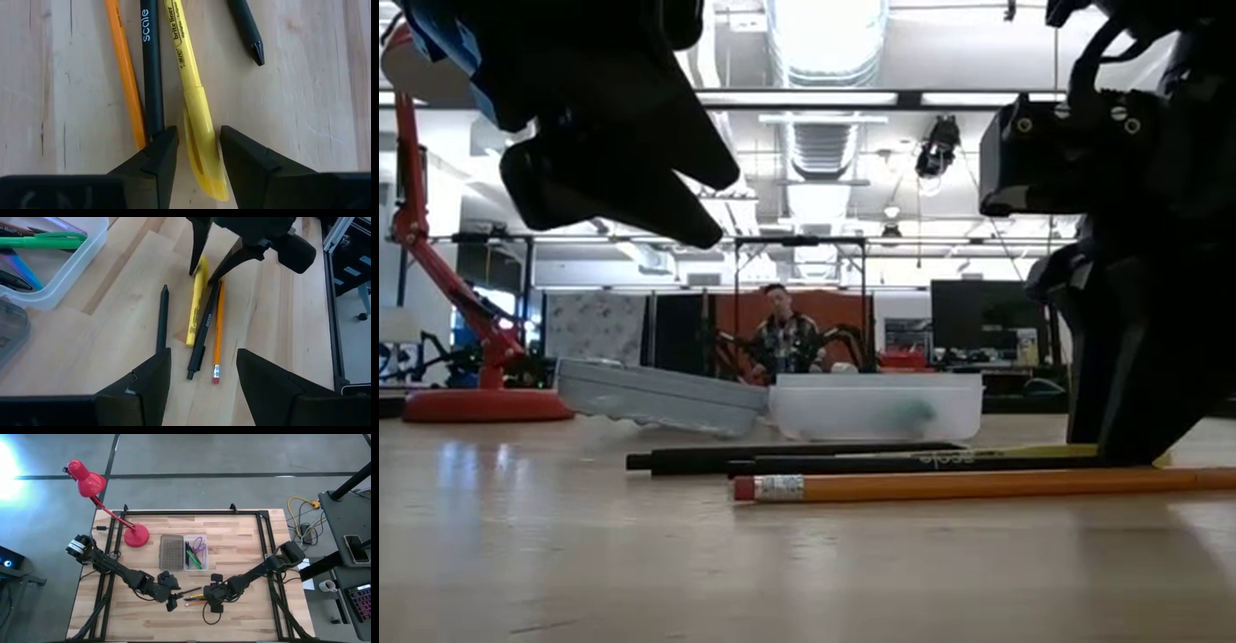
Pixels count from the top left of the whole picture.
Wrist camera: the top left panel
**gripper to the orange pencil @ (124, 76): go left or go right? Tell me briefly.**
Left, as far as I can tell.

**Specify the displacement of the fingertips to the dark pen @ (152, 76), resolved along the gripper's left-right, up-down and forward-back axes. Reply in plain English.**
2.6 centimeters to the left, 3.7 centimeters up and 0.6 centimeters back, relative to the hand.

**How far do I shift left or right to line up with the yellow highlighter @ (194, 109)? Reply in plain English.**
0.6 centimeters to the left to line up with the yellow highlighter @ (194, 109).

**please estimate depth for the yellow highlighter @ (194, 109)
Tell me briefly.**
Estimated at 8.7 centimeters.

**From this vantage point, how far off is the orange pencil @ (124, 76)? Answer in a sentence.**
The camera is 9.2 centimeters from the orange pencil @ (124, 76).

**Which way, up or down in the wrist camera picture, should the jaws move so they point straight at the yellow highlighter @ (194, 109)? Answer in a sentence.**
It's up.

